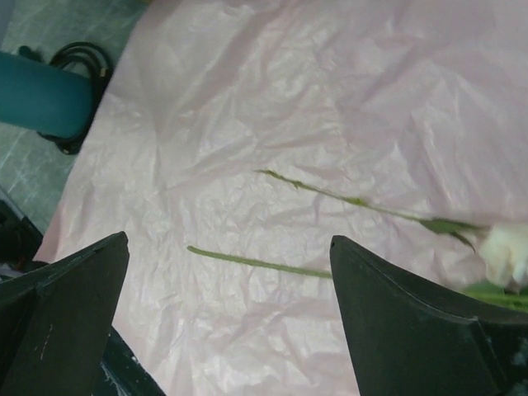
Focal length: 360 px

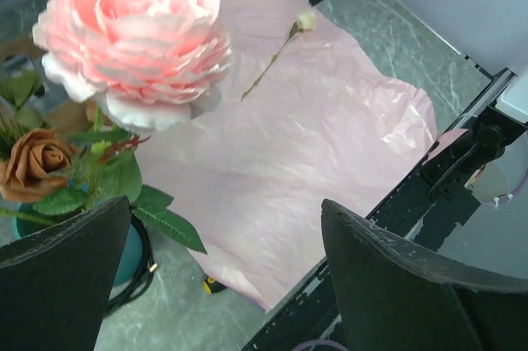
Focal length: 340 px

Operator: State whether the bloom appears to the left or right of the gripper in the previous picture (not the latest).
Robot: right
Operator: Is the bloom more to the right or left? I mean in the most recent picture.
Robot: left
